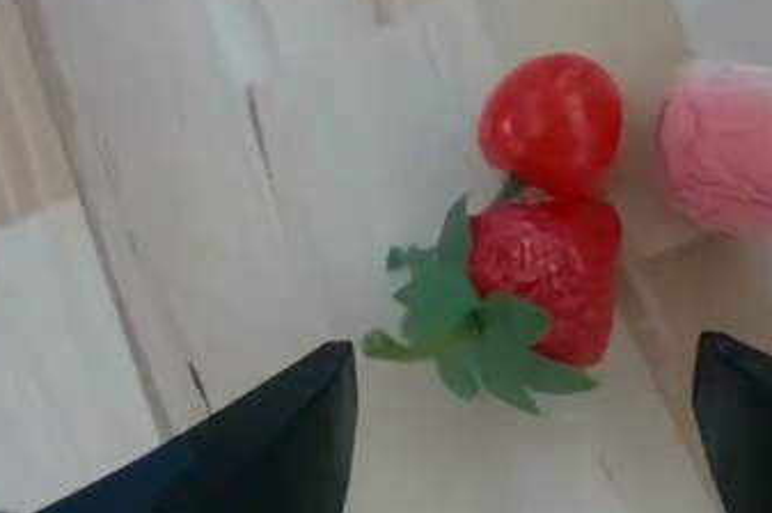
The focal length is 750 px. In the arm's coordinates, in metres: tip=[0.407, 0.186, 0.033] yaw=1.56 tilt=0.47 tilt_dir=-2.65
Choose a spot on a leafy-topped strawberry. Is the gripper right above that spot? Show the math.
Leafy-topped strawberry: at (541, 280)
Going straight down, the gripper lands at: (529, 363)
Error right in the image ≈ 0.003 m
Error up in the image ≈ 0.013 m
Image right, in the arm's axes = (cos(yaw), sin(yaw)) = (cos(1.56), sin(1.56)) = (0.011, 1.000)
Image up, in the arm's axes = (-sin(yaw), cos(yaw)) = (-1.000, 0.011)
Move = error right · image right + error up · image up = 0.003 · (0.011, 1.000) + 0.013 · (-1.000, 0.011) = (-0.013, 0.003) m
Goal = tip + move = (0.407, 0.186) + (-0.013, 0.003) = (0.394, 0.189) m
Distance to move = √((-0.013)² + 0.003²) = 0.013 m
Lined up (within 0.02 m)? 0.013 < 0.02, so yes
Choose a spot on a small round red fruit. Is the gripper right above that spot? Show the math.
Small round red fruit: at (548, 120)
Going straight down, the gripper lands at: (529, 363)
Error right in the image ≈ 0.004 m
Error up in the image ≈ 0.039 m
Image right, in the arm's axes = (cos(yaw), sin(yaw)) = (cos(1.56), sin(1.56)) = (0.011, 1.000)
Image up, in the arm's axes = (-sin(yaw), cos(yaw)) = (-1.000, 0.011)
Move = error right · image right + error up · image up = 0.004 · (0.011, 1.000) + 0.039 · (-1.000, 0.011) = (-0.039, 0.004) m
Goal = tip + move = (0.407, 0.186) + (-0.039, 0.004) = (0.368, 0.190) m
Distance to move = √((-0.039)² + 0.004²) = 0.039 m
Lined up (within 0.02 m)? 0.039 ≥ 0.02, so no
